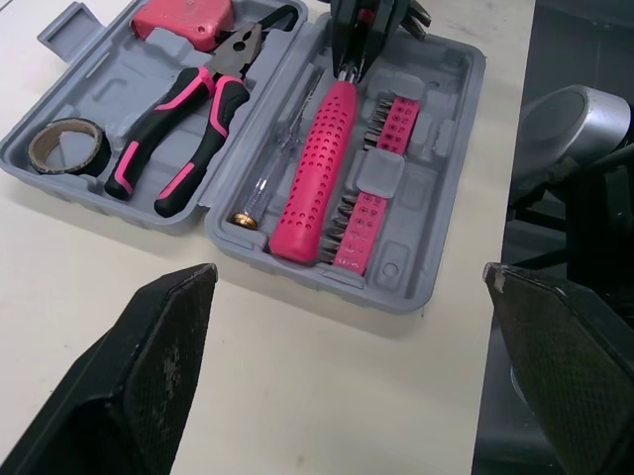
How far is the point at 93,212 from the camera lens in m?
0.222

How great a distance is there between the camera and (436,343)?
0.648 ft

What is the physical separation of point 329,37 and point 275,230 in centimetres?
16.1

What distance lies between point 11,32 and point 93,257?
0.206 meters

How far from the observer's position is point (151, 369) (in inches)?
2.41

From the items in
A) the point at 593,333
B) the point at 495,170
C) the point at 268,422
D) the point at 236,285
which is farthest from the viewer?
the point at 495,170

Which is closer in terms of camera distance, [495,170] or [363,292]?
[363,292]

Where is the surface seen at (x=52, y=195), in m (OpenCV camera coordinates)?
(-0.155, -0.025, 0.223)

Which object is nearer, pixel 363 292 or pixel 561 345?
pixel 561 345

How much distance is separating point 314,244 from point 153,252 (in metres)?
0.090

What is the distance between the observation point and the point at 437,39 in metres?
0.263

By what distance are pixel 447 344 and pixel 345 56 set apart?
0.556ft

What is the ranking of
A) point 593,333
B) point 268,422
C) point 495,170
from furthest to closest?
point 495,170 → point 268,422 → point 593,333

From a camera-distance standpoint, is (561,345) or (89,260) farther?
(89,260)

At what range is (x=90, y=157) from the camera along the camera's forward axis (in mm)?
219

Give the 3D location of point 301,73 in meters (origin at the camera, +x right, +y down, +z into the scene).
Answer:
(-0.013, -0.108, 0.254)

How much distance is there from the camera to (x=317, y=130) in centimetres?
21.4

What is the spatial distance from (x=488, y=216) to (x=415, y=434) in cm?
12.8

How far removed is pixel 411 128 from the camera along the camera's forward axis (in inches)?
9.22

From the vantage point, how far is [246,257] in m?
0.196

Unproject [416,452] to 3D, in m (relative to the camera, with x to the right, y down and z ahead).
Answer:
(0.043, 0.097, 0.176)

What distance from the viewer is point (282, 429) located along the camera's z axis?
0.584 ft

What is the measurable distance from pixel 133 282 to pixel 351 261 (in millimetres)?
115
